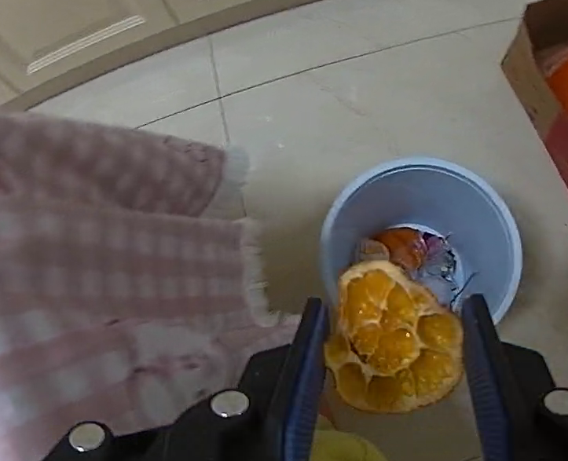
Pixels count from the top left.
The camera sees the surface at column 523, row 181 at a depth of 0.81m.
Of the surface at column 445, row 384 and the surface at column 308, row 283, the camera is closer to the surface at column 445, row 384.
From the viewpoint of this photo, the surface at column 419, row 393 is 0.11m away.
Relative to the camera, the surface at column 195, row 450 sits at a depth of 0.07m.
